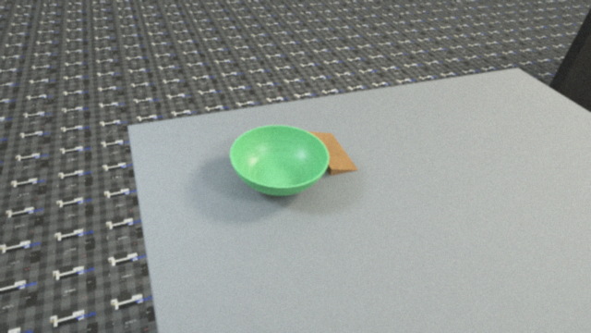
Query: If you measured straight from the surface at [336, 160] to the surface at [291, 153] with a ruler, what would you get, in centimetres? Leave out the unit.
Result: 8.1
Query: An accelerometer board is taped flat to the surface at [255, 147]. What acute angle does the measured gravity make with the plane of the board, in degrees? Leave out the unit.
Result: 37
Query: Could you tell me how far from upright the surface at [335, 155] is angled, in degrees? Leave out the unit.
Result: 74
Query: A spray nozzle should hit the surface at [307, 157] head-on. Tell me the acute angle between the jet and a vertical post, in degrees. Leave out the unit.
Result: 47
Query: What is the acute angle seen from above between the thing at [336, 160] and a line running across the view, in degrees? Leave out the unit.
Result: 70
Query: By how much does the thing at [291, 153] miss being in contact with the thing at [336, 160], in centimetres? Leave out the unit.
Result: 2.1
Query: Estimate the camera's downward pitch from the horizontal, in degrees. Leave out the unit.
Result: 40
